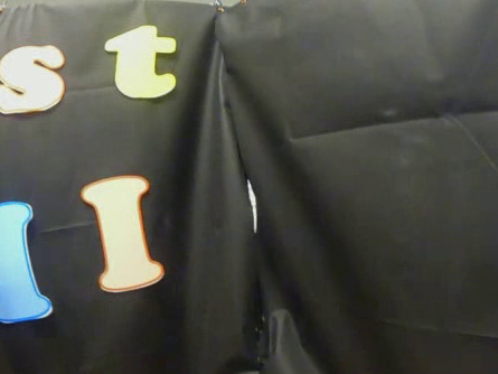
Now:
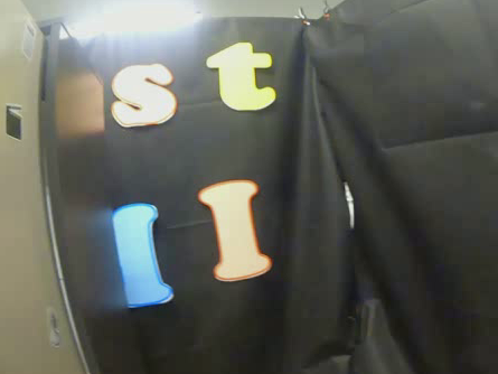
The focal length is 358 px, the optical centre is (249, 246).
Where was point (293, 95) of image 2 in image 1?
[196, 84]
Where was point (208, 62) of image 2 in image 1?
[107, 45]
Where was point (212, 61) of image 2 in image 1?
[111, 44]
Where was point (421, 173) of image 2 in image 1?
[335, 165]
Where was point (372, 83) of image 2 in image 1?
[283, 68]
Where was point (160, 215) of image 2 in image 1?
[36, 216]
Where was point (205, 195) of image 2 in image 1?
[88, 193]
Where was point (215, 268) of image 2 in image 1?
[100, 277]
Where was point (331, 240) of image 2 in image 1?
[233, 243]
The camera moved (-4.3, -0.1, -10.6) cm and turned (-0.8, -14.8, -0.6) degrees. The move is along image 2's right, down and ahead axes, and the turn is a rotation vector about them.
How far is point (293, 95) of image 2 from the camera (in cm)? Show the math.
In image 1: (196, 84)
Lens distortion: too large to triangulate
Depth ≈ 96.0 cm
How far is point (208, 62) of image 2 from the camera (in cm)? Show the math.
In image 1: (107, 45)
Lens distortion: too large to triangulate
Depth ≈ 88.3 cm
